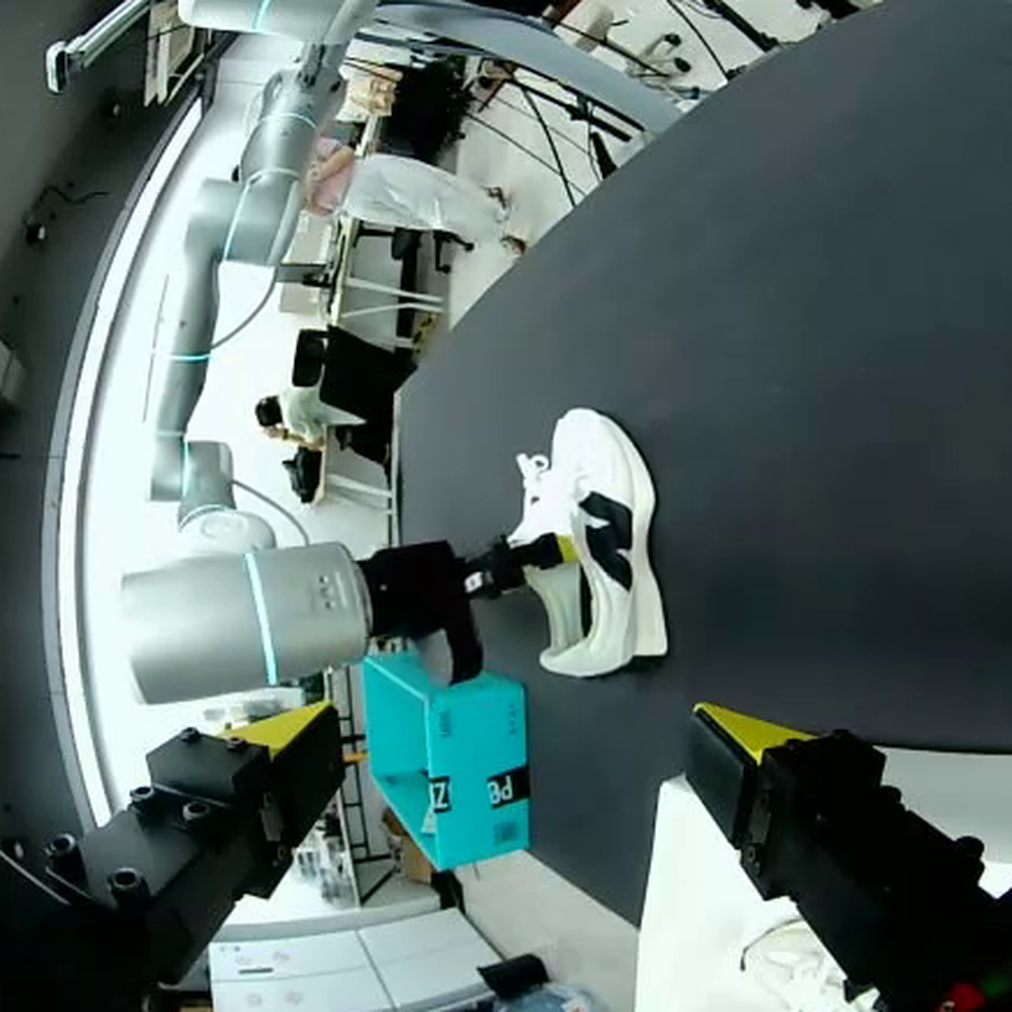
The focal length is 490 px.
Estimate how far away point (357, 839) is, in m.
3.250
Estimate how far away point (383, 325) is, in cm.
365.8
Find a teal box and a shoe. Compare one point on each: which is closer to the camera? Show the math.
Teal box: pixel (445, 746), depth ≈ 62.3 cm
Shoe: pixel (596, 457), depth ≈ 48.6 cm
Comparison: 48.6 < 62.3
Closer to the camera: shoe
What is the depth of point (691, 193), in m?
0.422
